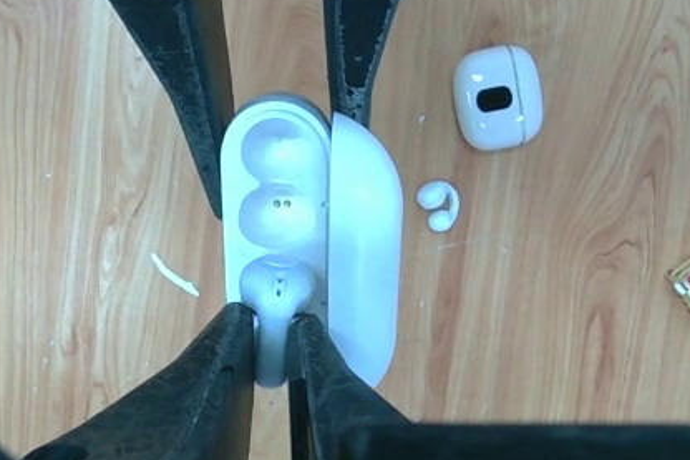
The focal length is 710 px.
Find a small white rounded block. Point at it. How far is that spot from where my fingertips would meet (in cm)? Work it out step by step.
Where the fingertips would meet: at (269, 323), depth ~ 14.9 cm
Small white rounded block: at (498, 92), depth ~ 37.4 cm
Forward = object depth - fingertip depth = 37.4 - 14.9 = 22.5 cm
Right of the fingertips ~ 11.1 cm
Down from the fingertips ~ -9.4 cm
Straight-line distance = sqrt(forward**2 + right**2 + down**2) = sqrt(22.5**2 + 11.1**2 + (-9.4)**2) = 26.8 cm
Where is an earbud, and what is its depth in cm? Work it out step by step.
Position in the image: (277, 281)
Opposite edges: (276, 256), (276, 386)
Size in the image = 386 - 256 = 130 px
True size ~ 2.6 cm
Depth = focal length * true size / size in the image = 710 * 2.6 / 130 = 14.2 cm
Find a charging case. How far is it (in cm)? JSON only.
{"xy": [312, 186], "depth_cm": 14.8}
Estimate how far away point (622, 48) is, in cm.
39.9
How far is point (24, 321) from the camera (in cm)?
39.2
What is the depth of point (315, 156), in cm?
14.7
